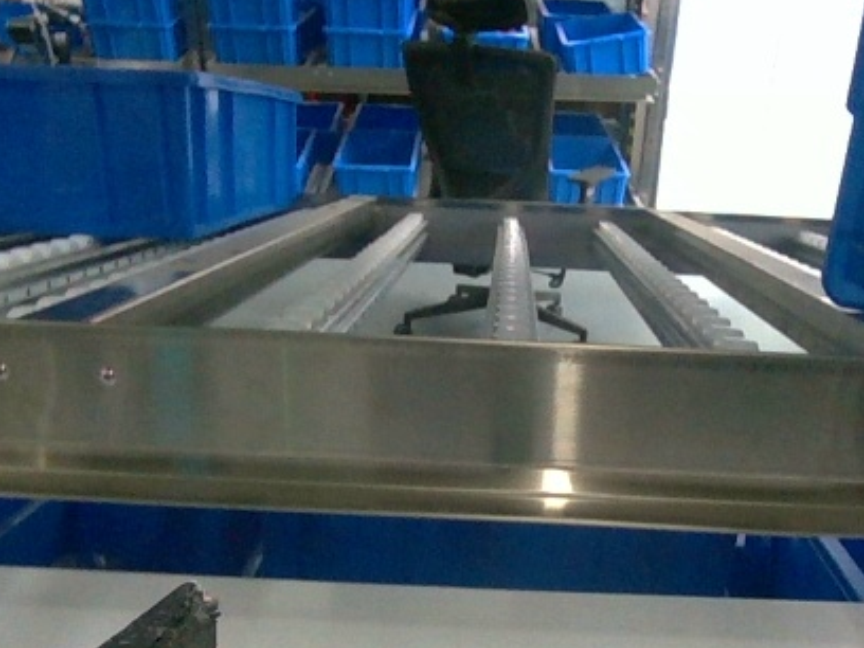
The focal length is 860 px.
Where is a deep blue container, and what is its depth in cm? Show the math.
Position in the image: (142, 142)
Endpoints: (80, 232), (87, 69)
Apparent span = √((87 - 80)² + (232 - 69)²) = 163 px
True span ≈ 17.2 cm
Depth = focal length · true span / apparent span = 860 · 17.2 / 163 = 90.7 cm
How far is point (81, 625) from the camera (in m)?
0.490
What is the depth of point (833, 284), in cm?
54.2
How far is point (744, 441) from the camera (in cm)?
44.6
